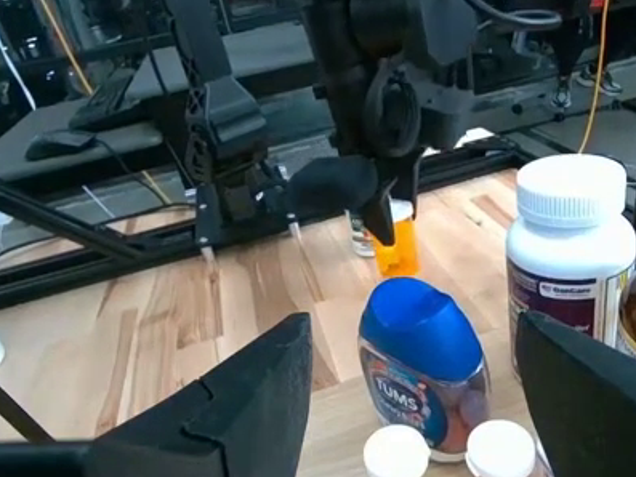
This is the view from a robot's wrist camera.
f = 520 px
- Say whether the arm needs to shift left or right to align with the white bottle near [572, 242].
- right
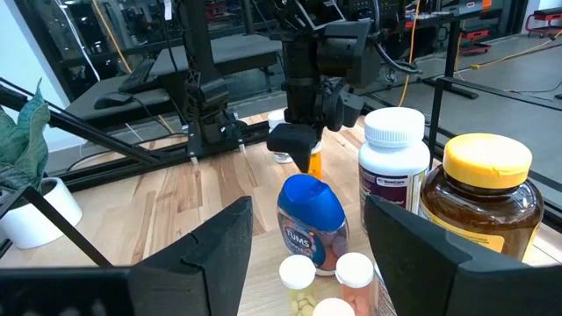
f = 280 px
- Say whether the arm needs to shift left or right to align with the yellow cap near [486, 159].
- right
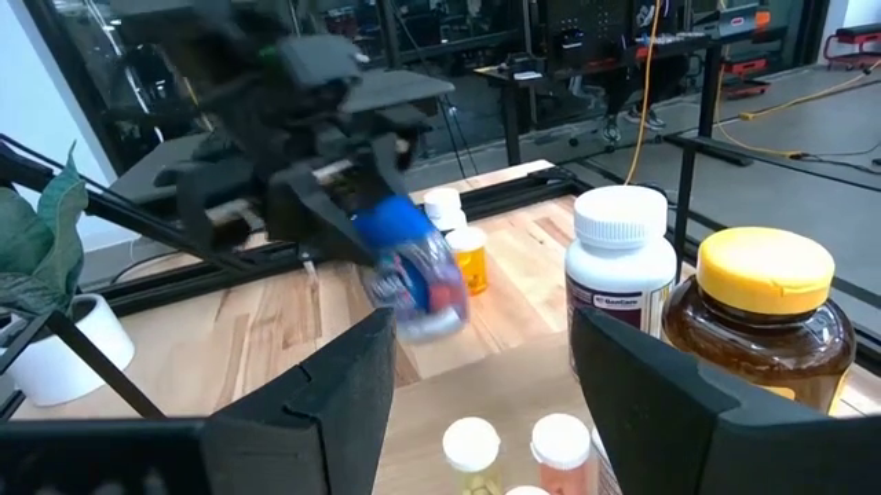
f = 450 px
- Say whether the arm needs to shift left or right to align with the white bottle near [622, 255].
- right
